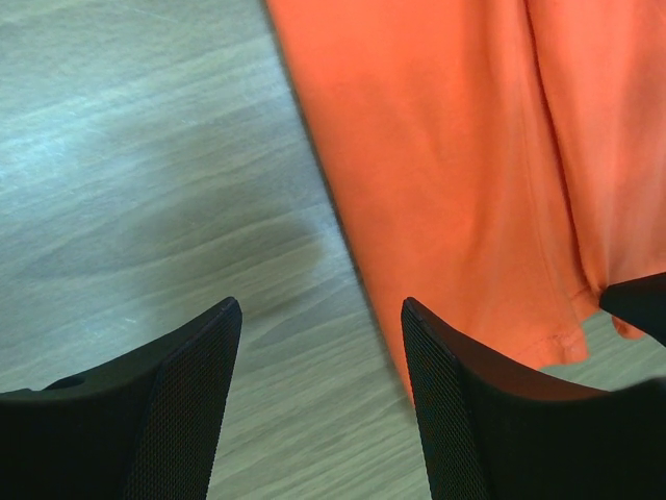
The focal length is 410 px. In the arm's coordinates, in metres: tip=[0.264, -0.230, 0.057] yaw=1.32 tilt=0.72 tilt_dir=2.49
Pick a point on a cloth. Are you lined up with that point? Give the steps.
Cloth: pixel (489, 132)
Spot straight below the gripper: (292, 275)
Error right in the picture: about 0.100 m
Error up in the picture: about 0.066 m
Picture right, in the arm's axes = (cos(yaw), sin(yaw)) = (cos(1.32), sin(1.32)) = (0.248, 0.969)
Picture up, in the arm's axes = (-sin(yaw), cos(yaw)) = (-0.969, 0.248)
Move = error right * picture right + error up * picture up = 0.100 * (0.248, 0.969) + 0.066 * (-0.969, 0.248) = (-0.039, 0.113) m
New position = tip + move = (0.264, -0.230) + (-0.039, 0.113) = (0.225, -0.117) m
Distance to move = sqrt((-0.039)^2 + 0.113^2) = 0.120 m
Lined up (within 0.02 m)? 0.120 >= 0.02, so no
